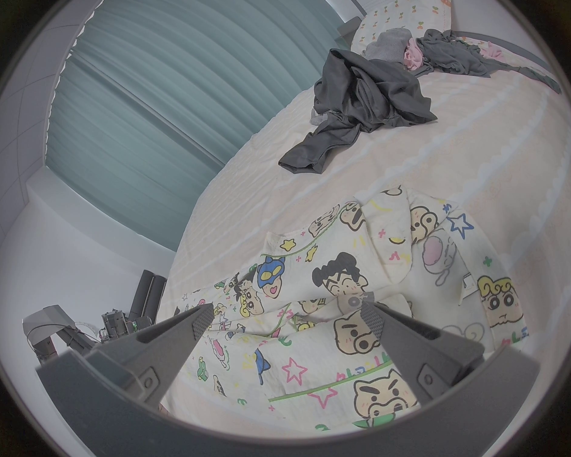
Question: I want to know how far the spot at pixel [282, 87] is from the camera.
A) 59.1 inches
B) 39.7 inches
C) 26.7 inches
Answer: B) 39.7 inches

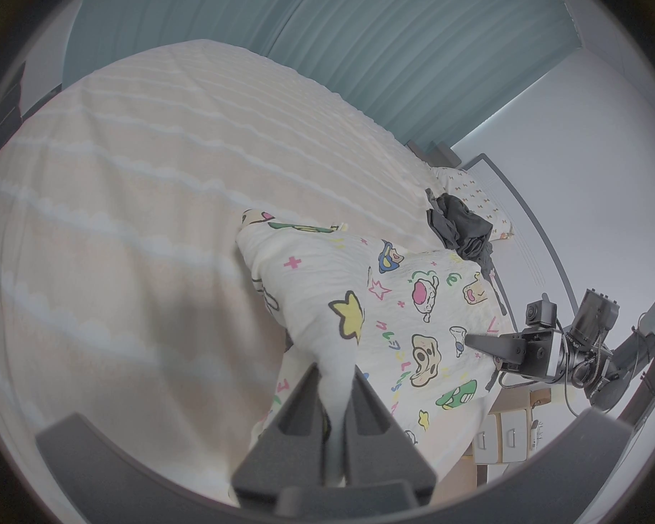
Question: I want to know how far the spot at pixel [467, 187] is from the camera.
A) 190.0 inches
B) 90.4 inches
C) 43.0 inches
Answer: C) 43.0 inches

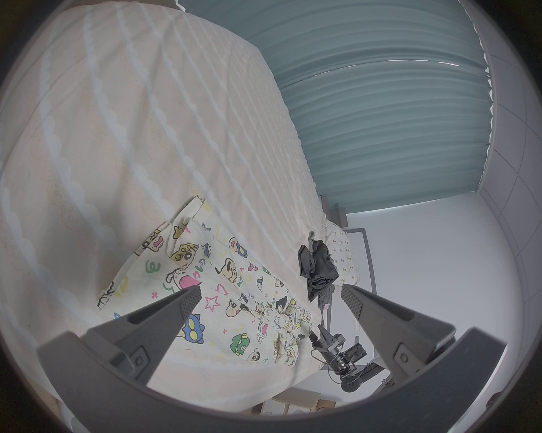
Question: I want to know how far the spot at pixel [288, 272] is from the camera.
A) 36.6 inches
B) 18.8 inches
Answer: B) 18.8 inches

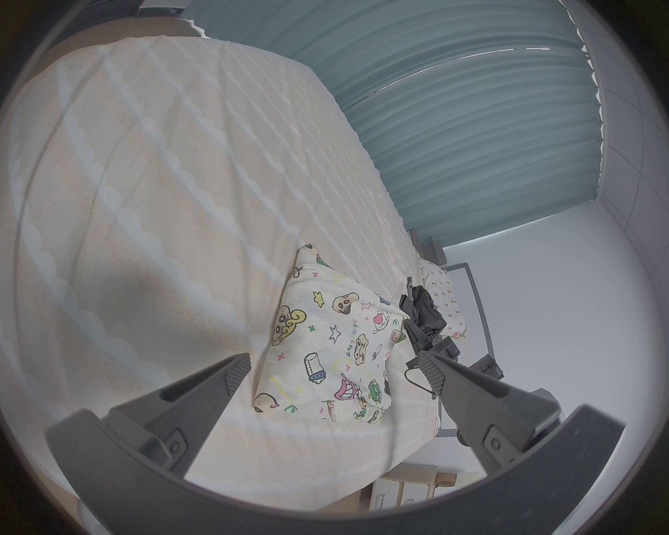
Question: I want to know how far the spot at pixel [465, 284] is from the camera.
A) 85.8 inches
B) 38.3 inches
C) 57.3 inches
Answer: C) 57.3 inches

